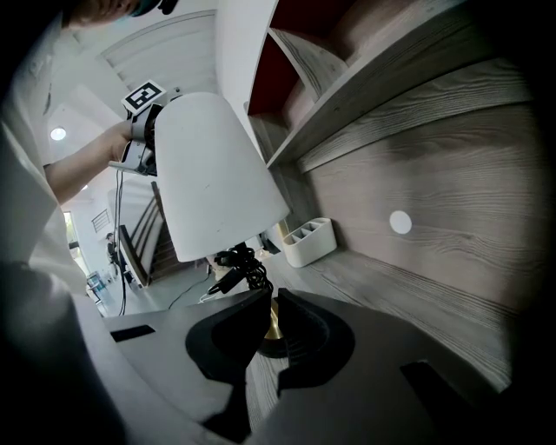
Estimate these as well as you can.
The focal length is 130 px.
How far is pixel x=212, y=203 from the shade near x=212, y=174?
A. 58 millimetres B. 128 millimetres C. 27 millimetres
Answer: C.
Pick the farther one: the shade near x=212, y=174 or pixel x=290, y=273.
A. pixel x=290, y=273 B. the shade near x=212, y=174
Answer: A.
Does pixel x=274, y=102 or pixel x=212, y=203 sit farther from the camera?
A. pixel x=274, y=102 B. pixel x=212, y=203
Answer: A.
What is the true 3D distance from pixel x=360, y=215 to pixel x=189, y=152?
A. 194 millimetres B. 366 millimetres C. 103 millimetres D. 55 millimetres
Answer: B.
